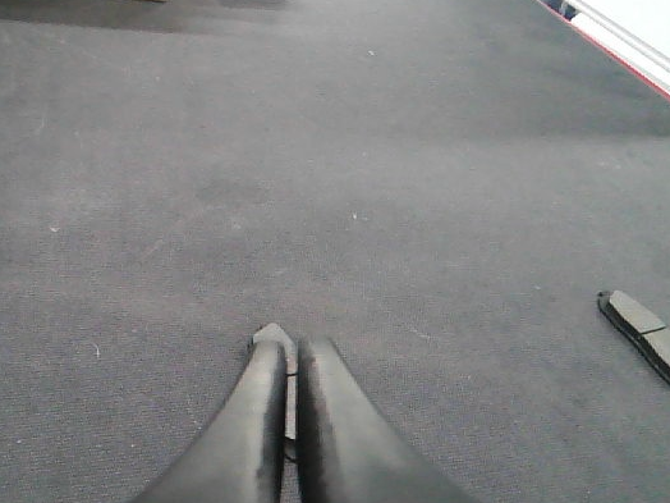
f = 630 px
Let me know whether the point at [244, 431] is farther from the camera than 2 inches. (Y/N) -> Y
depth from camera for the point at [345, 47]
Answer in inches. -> 37.2 inches
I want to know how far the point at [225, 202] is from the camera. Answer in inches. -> 23.5 inches
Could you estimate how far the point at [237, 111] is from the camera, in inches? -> 29.0 inches
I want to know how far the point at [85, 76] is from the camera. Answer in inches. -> 28.7 inches
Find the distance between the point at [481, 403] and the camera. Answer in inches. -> 18.8 inches
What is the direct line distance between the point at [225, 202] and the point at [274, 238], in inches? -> 2.6 inches
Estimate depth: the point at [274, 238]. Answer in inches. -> 22.5 inches
